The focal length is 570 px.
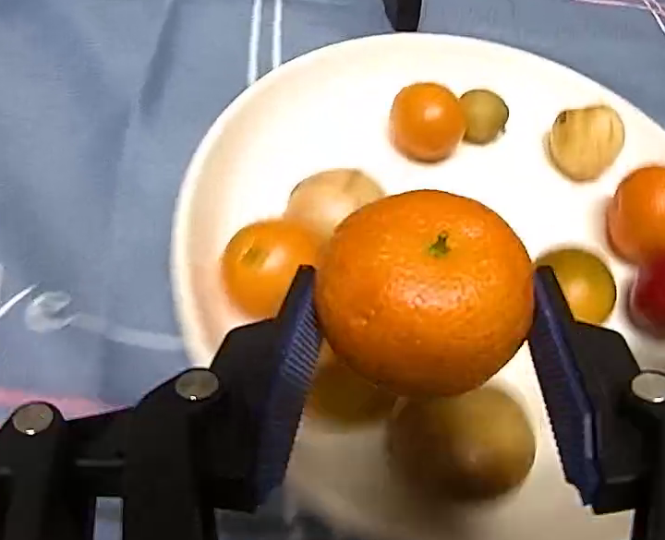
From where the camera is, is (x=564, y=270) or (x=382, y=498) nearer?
(x=382, y=498)

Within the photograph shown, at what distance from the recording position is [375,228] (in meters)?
0.107

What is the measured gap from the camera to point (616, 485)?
6.7 cm

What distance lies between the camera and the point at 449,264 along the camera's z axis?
3.92 inches

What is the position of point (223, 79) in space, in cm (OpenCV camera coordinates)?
(-5.8, -9.6, 27.9)

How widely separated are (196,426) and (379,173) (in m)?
0.191

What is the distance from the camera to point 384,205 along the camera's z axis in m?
0.112

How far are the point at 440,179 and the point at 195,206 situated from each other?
4.58 inches

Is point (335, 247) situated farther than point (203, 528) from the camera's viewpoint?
Yes

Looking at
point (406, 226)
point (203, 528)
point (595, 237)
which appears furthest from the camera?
point (595, 237)

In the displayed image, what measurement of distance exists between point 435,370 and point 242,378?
0.112ft

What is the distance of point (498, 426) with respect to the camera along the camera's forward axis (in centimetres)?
16.4

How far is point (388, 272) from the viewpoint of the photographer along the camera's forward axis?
3.95 inches

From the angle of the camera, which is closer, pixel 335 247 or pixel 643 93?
pixel 335 247

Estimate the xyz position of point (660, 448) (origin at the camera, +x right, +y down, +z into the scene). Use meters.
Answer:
(0.042, 0.027, 0.066)

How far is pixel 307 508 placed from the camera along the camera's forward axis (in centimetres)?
17.3

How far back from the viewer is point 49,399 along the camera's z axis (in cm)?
17.6

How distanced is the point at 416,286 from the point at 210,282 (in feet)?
0.351

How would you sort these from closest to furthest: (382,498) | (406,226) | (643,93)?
(406,226) → (382,498) → (643,93)

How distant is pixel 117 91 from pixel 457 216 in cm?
21.2

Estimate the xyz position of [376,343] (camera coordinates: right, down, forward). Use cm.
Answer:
(0.8, 1.3, 10.1)

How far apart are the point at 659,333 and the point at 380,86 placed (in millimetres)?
174

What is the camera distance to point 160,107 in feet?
0.843
